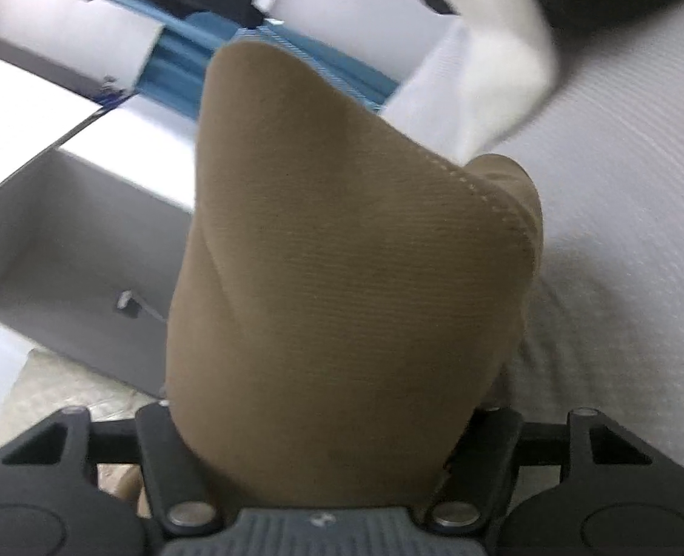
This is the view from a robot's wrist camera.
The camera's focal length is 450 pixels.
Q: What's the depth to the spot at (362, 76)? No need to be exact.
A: 189 centimeters
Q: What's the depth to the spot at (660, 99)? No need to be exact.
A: 18 centimeters
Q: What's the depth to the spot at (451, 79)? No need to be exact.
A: 46 centimeters
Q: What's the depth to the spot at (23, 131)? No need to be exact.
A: 114 centimeters
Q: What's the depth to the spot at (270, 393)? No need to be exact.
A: 7 centimeters
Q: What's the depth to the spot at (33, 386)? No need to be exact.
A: 106 centimeters
